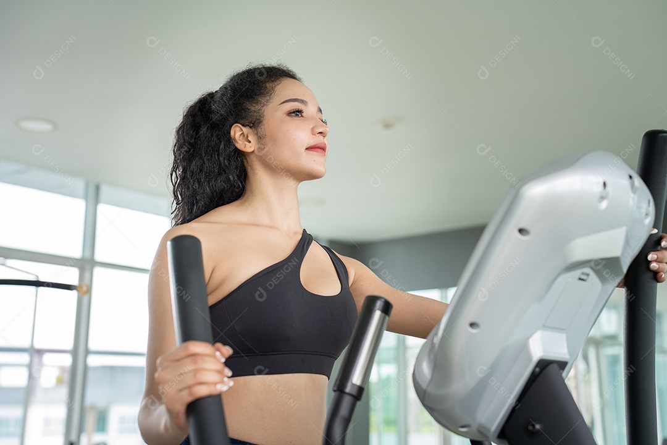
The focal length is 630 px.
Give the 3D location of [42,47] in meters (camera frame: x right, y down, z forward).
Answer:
(-1.58, -0.95, 3.40)

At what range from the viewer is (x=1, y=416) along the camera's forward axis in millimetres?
4965

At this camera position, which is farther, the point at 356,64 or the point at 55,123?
the point at 55,123

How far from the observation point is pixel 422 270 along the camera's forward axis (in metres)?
7.58

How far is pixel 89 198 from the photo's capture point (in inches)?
227

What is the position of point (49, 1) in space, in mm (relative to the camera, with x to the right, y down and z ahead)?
(-1356, -1055, 2998)

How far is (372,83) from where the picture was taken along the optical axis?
381cm

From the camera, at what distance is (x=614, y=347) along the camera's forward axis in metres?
7.32

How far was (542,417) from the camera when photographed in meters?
0.60

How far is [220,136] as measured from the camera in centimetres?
150

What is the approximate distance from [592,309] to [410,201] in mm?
5665

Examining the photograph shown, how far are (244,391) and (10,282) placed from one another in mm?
2164

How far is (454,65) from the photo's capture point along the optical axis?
11.7ft

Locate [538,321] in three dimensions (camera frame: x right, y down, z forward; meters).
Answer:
(0.19, 0.09, 0.57)

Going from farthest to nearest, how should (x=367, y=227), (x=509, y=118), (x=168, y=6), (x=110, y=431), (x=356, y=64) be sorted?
(x=367, y=227) > (x=110, y=431) > (x=509, y=118) > (x=356, y=64) > (x=168, y=6)

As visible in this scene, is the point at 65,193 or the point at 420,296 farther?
the point at 65,193

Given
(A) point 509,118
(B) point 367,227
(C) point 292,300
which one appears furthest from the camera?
(B) point 367,227

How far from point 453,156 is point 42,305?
3.63m

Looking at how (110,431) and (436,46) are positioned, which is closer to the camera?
(436,46)

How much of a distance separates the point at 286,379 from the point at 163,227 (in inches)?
221

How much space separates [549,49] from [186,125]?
8.07 feet

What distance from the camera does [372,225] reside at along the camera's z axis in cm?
726

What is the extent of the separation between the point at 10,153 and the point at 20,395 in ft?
6.40
